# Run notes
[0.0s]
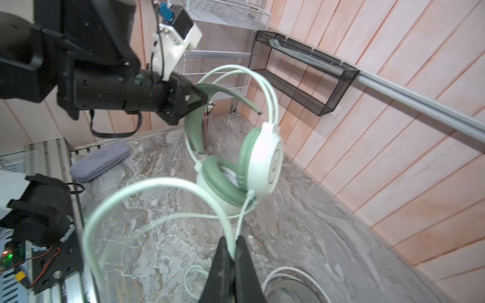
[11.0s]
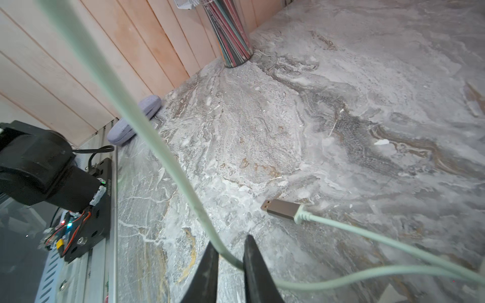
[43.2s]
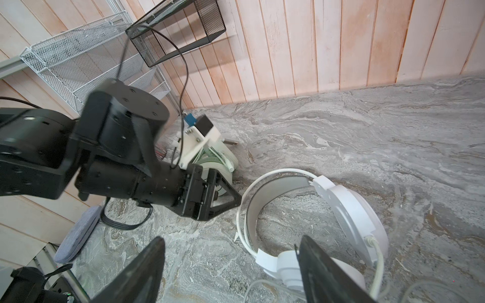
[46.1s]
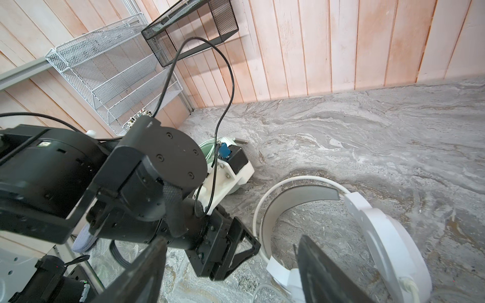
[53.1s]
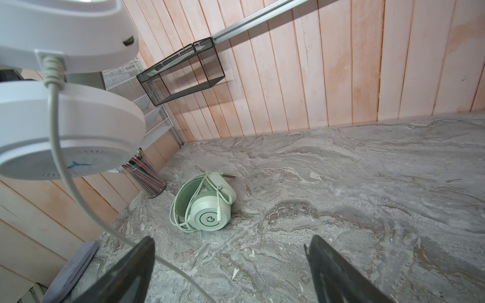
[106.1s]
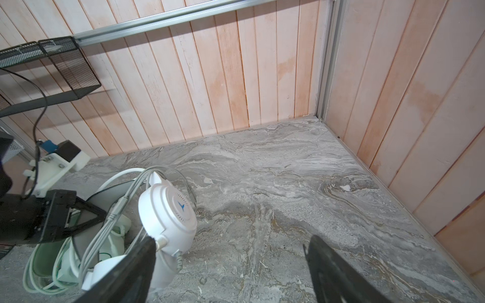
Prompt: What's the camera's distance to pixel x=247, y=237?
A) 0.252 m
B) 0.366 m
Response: B

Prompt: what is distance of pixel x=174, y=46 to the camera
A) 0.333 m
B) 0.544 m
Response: B

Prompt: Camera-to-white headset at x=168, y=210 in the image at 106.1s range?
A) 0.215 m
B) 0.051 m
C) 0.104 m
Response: A

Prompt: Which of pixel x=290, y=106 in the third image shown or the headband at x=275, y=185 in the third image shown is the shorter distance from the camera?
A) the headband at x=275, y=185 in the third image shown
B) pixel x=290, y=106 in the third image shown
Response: A

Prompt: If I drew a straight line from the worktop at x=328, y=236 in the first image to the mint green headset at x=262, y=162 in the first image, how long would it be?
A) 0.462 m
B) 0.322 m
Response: A

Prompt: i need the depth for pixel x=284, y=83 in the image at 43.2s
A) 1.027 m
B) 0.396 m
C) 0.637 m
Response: C

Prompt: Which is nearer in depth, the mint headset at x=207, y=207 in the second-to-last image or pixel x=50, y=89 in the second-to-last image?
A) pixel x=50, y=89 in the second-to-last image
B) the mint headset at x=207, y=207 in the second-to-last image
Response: A

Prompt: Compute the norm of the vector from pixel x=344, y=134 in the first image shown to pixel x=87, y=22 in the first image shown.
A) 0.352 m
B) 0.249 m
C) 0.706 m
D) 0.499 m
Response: C

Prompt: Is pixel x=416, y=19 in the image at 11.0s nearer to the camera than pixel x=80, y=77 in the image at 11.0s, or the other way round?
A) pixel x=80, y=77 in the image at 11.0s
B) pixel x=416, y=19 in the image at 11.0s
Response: B

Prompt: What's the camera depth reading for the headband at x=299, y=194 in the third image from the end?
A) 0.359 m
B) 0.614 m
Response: A

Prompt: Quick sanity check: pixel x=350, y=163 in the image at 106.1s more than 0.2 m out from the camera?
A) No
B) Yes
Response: B

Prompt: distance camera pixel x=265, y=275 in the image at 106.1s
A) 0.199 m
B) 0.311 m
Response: B

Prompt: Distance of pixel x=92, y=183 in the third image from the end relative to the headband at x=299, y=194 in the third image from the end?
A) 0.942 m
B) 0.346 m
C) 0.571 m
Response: B

